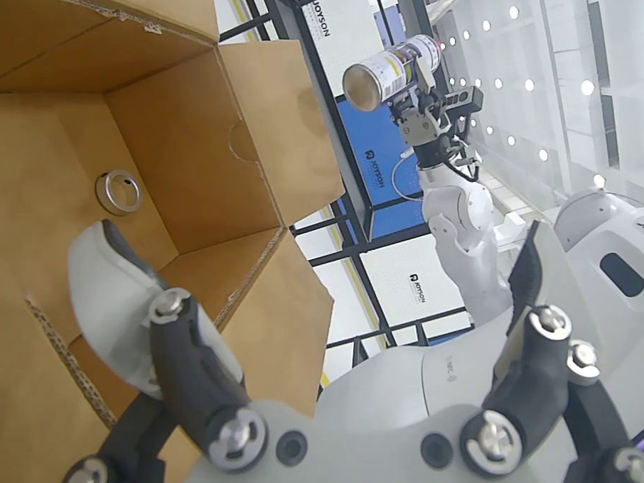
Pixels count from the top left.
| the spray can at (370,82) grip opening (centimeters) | 5.7 |
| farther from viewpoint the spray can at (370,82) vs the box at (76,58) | spray can |
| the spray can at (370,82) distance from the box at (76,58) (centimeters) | 30.4 |
